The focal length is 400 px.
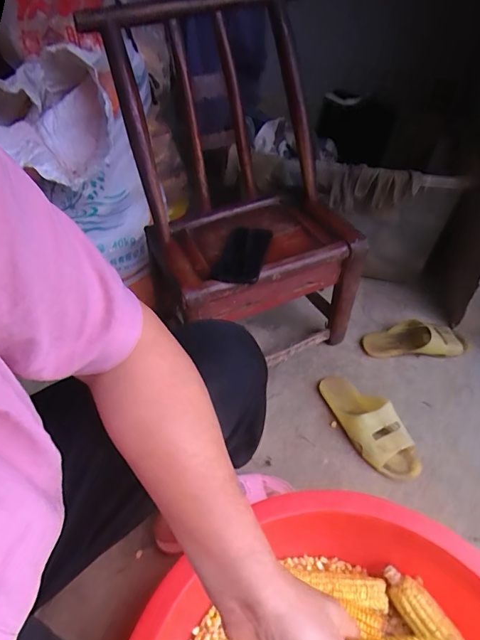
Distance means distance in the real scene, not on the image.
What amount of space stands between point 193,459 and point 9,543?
0.122 m

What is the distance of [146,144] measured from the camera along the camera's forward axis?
684mm

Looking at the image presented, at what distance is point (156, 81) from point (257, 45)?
0.265 meters

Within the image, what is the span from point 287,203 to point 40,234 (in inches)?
25.87

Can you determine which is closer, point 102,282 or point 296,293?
point 102,282

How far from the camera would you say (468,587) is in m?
0.517

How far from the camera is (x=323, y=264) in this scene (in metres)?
0.745

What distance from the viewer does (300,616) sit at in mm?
263

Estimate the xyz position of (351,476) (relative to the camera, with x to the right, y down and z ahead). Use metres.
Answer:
(0.205, 0.286, 0.737)

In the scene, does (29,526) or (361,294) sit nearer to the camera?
(29,526)

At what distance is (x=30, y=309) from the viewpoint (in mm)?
230

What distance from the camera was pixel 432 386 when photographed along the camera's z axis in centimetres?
86.0

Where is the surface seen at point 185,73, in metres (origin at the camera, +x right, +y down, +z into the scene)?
(-0.092, -0.417, 0.686)

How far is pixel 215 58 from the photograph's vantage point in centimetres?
73.1

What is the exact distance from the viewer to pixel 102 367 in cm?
29.6

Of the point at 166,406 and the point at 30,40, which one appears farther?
the point at 30,40

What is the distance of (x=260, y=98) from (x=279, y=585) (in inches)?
45.07

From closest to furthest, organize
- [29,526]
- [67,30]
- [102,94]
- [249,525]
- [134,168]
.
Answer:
[29,526]
[249,525]
[102,94]
[134,168]
[67,30]

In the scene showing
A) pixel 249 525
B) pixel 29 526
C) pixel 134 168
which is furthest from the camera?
pixel 134 168

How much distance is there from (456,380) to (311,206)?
49.2cm

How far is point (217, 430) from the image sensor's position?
1.050 feet

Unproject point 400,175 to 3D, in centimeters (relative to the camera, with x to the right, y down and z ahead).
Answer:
(31.5, -28.5, 80.1)

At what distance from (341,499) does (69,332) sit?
1.520ft
